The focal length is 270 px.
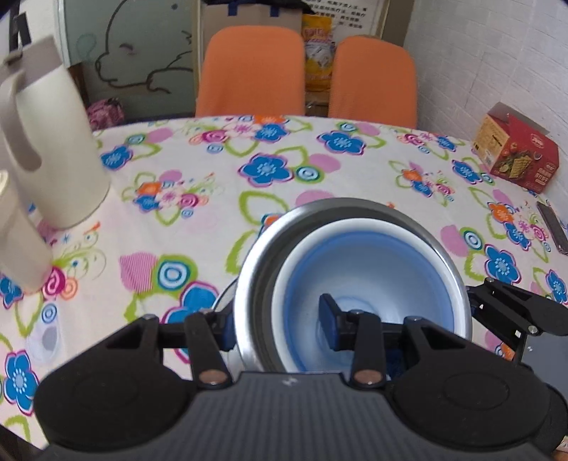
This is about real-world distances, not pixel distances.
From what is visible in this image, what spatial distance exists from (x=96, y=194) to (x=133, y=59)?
129.7 cm

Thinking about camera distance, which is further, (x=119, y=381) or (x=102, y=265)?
(x=102, y=265)

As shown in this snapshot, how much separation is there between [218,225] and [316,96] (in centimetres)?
106.1

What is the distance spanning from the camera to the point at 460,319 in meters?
0.125

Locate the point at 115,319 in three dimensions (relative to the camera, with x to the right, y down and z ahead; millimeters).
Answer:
(-180, 85, 214)

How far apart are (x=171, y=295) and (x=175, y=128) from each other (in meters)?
0.351

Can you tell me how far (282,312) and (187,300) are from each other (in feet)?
0.546

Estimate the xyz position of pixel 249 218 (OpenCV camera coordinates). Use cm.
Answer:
(-5.3, -2.1, 31.9)

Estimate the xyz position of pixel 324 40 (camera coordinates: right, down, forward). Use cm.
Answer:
(14.7, -93.0, 100.3)

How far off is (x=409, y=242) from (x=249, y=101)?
853 millimetres

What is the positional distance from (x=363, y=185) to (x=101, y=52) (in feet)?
5.221

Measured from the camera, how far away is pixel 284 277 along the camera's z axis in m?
0.118

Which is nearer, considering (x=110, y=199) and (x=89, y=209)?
(x=89, y=209)

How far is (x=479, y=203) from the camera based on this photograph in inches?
15.91

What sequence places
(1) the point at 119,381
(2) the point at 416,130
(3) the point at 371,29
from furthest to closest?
(3) the point at 371,29, (2) the point at 416,130, (1) the point at 119,381

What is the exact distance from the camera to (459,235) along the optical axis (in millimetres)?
341

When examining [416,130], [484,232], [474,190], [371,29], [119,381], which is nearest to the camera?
[119,381]

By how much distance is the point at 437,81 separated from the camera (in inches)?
35.40

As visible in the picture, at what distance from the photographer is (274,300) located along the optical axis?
0.114m

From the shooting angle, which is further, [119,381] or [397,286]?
[397,286]

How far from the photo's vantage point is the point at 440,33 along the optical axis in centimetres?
77.5

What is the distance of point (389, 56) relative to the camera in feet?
2.598

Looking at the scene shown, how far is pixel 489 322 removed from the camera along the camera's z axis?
0.428ft
